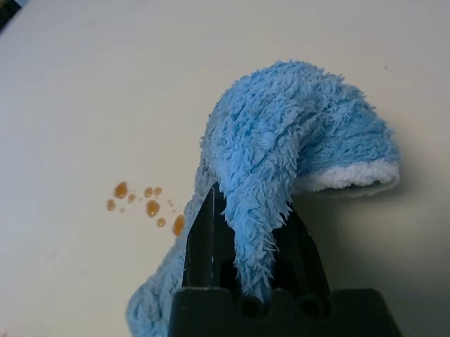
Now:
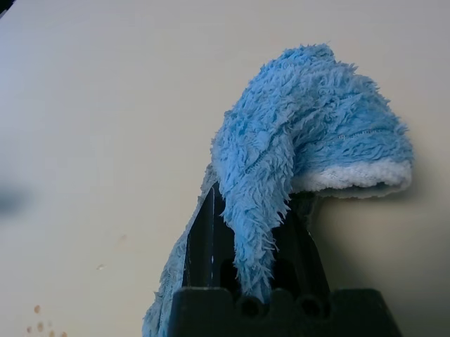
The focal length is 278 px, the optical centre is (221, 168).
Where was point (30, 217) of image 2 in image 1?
out of view
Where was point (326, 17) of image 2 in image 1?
[169, 86]
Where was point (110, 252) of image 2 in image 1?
[39, 271]
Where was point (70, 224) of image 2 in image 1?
[12, 262]
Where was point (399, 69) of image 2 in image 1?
[197, 114]
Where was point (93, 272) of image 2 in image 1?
[28, 287]
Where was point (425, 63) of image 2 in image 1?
[209, 108]
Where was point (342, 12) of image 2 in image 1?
[177, 81]
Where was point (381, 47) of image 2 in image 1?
[192, 102]
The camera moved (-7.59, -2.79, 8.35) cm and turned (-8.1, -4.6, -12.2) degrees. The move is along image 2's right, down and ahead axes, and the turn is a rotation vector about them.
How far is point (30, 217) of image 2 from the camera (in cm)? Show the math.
In image 1: out of view, so can't triangulate
Estimated depth ≈ 20.6 cm
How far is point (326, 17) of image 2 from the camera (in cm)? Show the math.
In image 1: (169, 86)
Lens distortion: small
Without the rotation = (169, 86) rotated by (8.1, 4.6, 12.2) degrees = (213, 35)
Parallax in x = 213 - 326 = -113 px
Pixels from centre = 213 - 221 = -8 px
Depth = (focal length · move right - pixels from centre · move ahead) / parallax = (278 · (-7.59) - (-8) · 8.35) / (-113) = (-2110.02 - (-66.8)) / (-113) = -2043.22 / (-113) = 18.1 cm
